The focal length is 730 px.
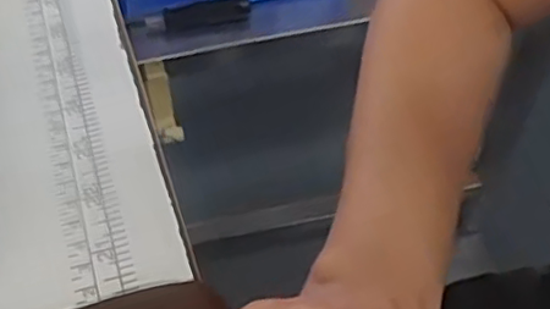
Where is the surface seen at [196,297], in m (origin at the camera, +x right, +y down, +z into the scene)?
(-0.027, 0.049, 0.253)

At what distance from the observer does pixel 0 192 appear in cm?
28.1

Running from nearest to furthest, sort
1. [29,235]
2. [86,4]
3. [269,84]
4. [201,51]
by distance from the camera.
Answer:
[29,235] → [86,4] → [201,51] → [269,84]

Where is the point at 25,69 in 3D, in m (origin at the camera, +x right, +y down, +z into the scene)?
(-0.115, -0.039, 0.324)

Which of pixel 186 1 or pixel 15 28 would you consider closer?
pixel 15 28

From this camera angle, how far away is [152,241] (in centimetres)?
27.2

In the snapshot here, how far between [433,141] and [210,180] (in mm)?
852

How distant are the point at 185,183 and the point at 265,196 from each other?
156 mm

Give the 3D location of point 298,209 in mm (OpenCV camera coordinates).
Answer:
(31, 76, 1028)

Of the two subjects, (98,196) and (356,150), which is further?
(356,150)

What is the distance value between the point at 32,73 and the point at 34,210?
0.250 feet

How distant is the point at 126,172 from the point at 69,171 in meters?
0.024

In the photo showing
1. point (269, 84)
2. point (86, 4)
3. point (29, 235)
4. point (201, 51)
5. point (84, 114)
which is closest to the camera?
point (29, 235)

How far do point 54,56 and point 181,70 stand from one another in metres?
0.389

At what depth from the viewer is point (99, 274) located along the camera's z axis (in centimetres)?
26.2

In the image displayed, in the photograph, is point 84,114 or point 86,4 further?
point 86,4

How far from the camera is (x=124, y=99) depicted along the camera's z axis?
1.031ft

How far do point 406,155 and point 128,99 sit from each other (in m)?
0.127

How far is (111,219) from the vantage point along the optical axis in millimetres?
277

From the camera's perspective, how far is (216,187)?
3.890ft

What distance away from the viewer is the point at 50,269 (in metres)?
0.262

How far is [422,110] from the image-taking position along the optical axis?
13.60 inches

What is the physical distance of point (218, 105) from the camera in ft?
3.607
